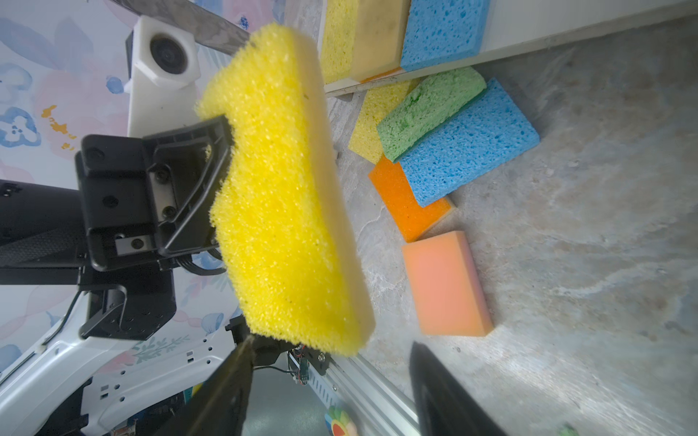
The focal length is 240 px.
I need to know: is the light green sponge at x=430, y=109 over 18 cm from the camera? yes
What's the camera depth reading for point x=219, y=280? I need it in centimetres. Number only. 72.2
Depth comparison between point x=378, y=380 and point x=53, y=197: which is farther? point x=378, y=380
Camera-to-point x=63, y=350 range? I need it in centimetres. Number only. 23.6
